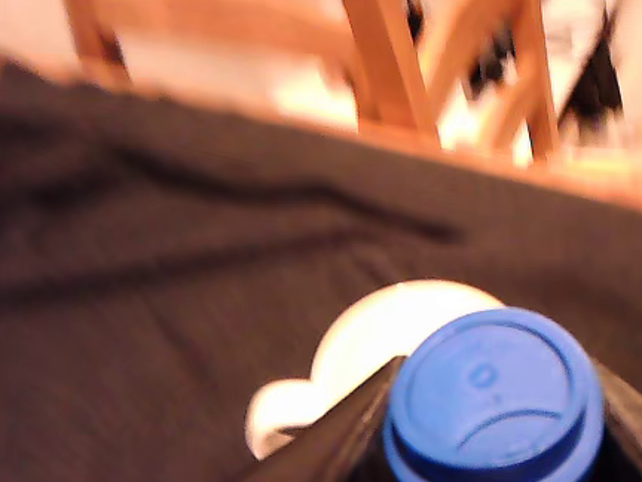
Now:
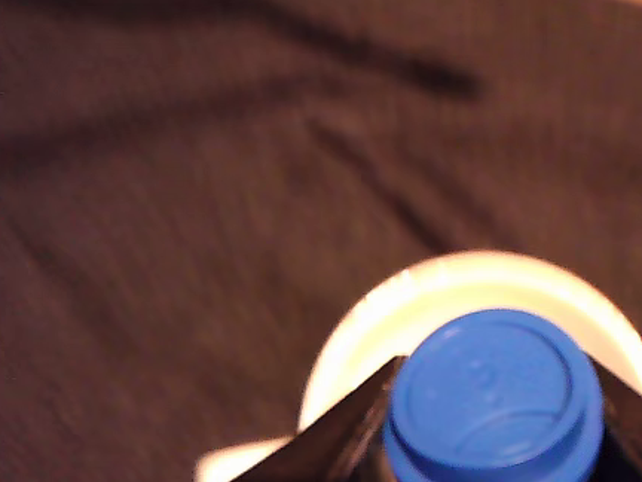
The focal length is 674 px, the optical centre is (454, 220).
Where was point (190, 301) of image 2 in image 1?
[258, 359]
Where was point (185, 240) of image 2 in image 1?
[261, 323]
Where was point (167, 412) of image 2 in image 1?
[230, 425]
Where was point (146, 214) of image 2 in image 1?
[239, 308]
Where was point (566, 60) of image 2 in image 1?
[531, 227]
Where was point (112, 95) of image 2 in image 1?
[231, 241]
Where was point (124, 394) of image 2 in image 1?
[204, 413]
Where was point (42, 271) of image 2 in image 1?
[167, 337]
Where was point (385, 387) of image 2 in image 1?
on the gripper
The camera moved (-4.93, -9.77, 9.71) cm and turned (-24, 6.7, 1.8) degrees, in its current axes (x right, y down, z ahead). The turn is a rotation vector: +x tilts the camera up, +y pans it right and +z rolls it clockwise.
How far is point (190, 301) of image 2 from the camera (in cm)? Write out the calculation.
Same point in image 1: (258, 359)
Lens distortion: small
With the camera's turn undone = (258, 359) rotated by (24, -6.7, -1.8) degrees = (168, 80)
Disparity in y = 80 - 301 = -221 px
Pixels from centre = 80 - 220 = -140 px
Depth = (focal length × move down - pixels from centre × move ahead) / disparity = (674 × (-9.77) - (-140) × 9.71) / (-221) = (-6584.98 - (-1359.4)) / (-221) = -5225.58 / (-221) = 23.6 cm
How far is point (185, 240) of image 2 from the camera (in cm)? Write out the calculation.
Same point in image 1: (261, 323)
Lens distortion: small
With the camera's turn undone = (261, 323) rotated by (24, -6.7, -1.8) degrees = (165, 41)
Disparity in y = 41 - 240 = -199 px
Pixels from centre = 41 - 220 = -179 px
Depth = (focal length × move down - pixels from centre × move ahead) / disparity = (674 × (-9.77) - (-179) × 9.71) / (-199) = (-6584.98 - (-1738.09)) / (-199) = -4846.89 / (-199) = 24.4 cm
